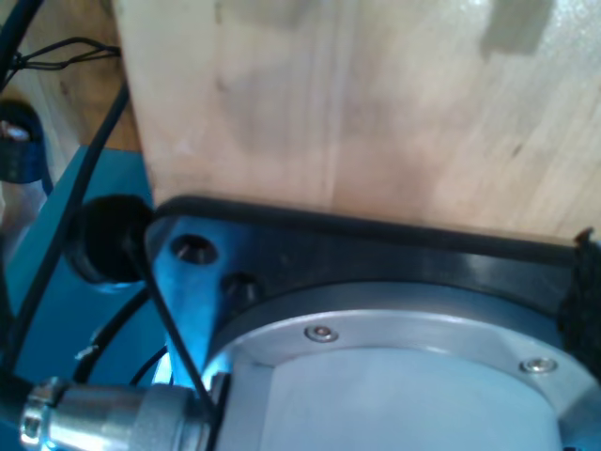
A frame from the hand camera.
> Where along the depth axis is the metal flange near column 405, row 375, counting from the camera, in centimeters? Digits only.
13
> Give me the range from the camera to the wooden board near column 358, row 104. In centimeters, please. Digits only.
12
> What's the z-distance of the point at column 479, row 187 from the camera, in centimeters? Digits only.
13
